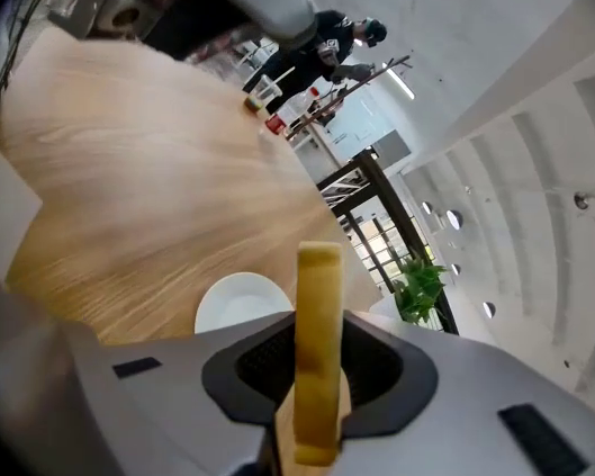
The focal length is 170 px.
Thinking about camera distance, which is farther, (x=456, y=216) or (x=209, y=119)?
(x=456, y=216)

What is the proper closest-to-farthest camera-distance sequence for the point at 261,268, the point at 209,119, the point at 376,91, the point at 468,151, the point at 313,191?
the point at 261,268, the point at 209,119, the point at 313,191, the point at 468,151, the point at 376,91

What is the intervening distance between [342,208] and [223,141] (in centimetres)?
59.6

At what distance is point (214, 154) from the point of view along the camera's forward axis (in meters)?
0.309

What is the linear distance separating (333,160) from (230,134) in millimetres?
1296

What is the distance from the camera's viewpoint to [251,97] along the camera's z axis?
50.5 cm

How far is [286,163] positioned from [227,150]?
253mm

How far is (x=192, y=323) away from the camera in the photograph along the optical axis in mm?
163

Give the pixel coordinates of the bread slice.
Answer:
(319,281)

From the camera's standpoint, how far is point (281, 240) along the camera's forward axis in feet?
1.157

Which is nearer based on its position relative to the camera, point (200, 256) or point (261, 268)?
point (200, 256)

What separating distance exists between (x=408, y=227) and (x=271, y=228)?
0.630 metres

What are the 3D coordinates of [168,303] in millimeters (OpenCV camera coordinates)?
(-136, 68, 154)

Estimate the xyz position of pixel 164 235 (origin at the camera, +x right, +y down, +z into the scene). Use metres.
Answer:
(-0.159, -0.001, 0.181)

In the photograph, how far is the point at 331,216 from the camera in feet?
2.150

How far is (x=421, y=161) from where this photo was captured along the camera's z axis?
10.179 ft

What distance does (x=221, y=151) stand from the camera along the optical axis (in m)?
0.328

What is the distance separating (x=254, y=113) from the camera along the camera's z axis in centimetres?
56.4
